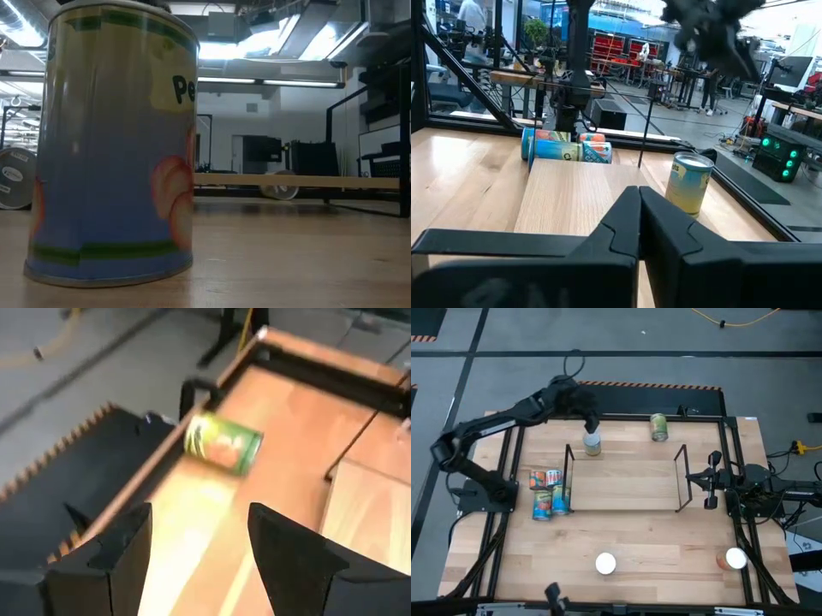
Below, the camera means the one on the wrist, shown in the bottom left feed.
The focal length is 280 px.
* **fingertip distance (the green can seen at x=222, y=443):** 28.7 centimeters
